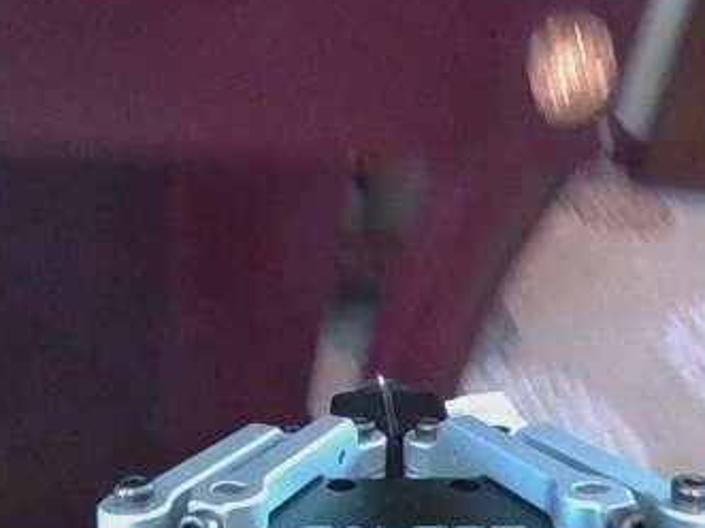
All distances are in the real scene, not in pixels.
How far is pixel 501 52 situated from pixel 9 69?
23.4cm

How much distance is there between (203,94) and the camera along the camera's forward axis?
15.27 inches

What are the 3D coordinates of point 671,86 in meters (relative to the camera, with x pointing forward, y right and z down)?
(1.803, 0.697, -0.390)

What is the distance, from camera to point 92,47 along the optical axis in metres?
0.359

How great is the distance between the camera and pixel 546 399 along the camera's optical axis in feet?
4.216

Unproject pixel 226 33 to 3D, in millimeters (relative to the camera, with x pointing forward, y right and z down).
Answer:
(372, -57, -105)

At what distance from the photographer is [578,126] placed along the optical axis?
45.1 centimetres

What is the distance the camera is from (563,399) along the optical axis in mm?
1287

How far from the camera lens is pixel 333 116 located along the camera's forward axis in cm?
41.5

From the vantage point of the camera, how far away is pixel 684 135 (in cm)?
186.0

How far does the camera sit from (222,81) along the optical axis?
387 mm

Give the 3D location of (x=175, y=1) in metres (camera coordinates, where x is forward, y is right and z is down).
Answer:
(0.358, -0.077, -0.115)

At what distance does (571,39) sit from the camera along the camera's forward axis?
423mm
